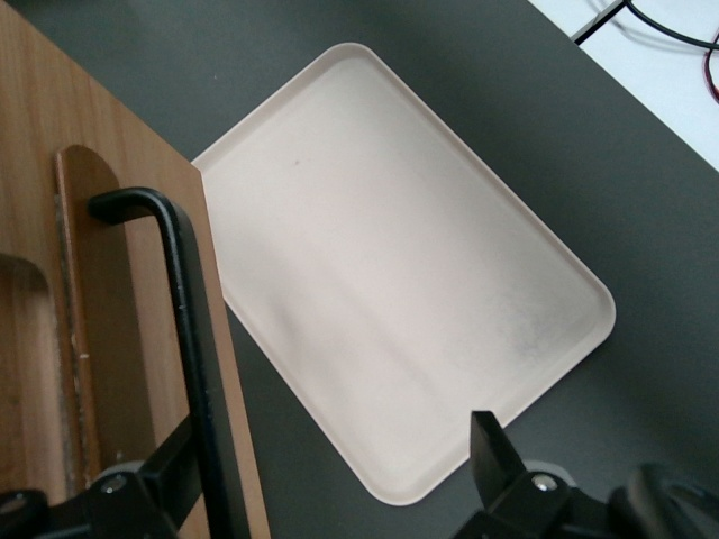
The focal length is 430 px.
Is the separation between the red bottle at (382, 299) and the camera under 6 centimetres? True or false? There isn't a red bottle in this view.
Tell me the distance between the camera and the handle at (185, 326). Measure in centimetres. 13.3 centimetres
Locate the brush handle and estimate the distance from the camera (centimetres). I don't see the brush handle anywhere in the frame.
